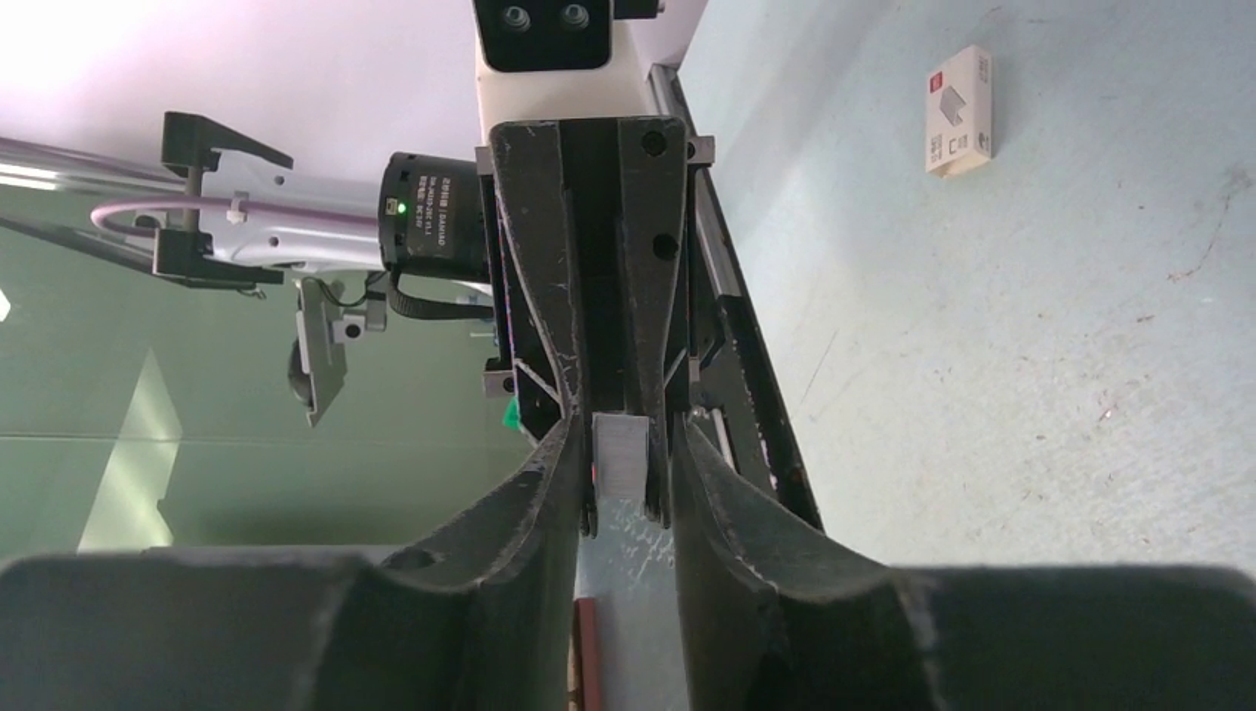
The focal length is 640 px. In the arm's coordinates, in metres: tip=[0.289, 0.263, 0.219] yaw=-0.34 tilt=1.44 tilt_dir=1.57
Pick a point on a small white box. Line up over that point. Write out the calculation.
Small white box: pixel (957, 99)
Spot straight below the gripper: (1184, 469)
Gap right in the picture ≈ -0.043 m
Gap up in the picture ≈ 0.184 m
Picture right, in the arm's axes = (cos(yaw), sin(yaw)) = (cos(-0.34), sin(-0.34)) = (0.943, -0.333)
Picture up, in the arm's axes = (-sin(yaw), cos(yaw)) = (0.333, 0.943)
Move = gap right · picture right + gap up · picture up = -0.043 · (0.943, -0.333) + 0.184 · (0.333, 0.943) = (0.021, 0.188) m
Goal = tip + move = (0.289, 0.263) + (0.021, 0.188) = (0.310, 0.451) m
Length of the move = √(0.021² + 0.188²) = 0.189 m
Lined up to begin with (within 0.02 m)? 0.189 ≥ 0.02, so no
